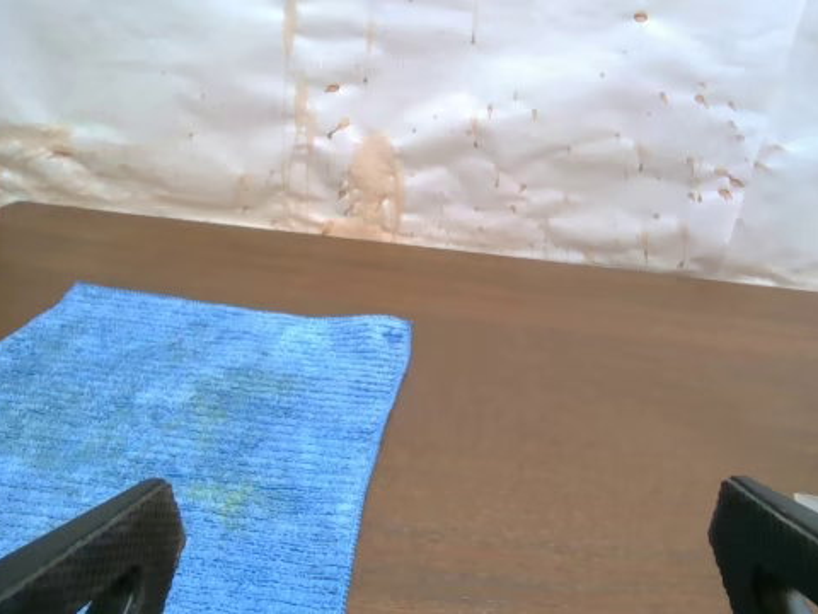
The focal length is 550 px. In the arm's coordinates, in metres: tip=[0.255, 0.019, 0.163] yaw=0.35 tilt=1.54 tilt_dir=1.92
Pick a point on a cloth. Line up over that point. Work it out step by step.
Cloth: at (157, 428)
Spot straight below the gripper: below the image
Offset right in the image ≈ -0.168 m
Offset up in the image ≈ 0.184 m
Image right, in the arm's axes = (cos(yaw), sin(yaw)) = (cos(0.35), sin(0.35)) = (0.939, 0.343)
Image up, in the arm's axes = (-sin(yaw), cos(yaw)) = (-0.343, 0.939)
Move = offset right × image right + offset up × image up = -0.168 × (0.939, 0.343) + 0.184 × (-0.343, 0.939) = (-0.221, 0.115) m
Target = tip + move = (0.255, 0.019) + (-0.221, 0.115) = (0.034, 0.134) m
Length of the move = √((-0.221)² + 0.115²) = 0.249 m
Already lined up (within 0.02 m)? 0.249 ≥ 0.02, so no
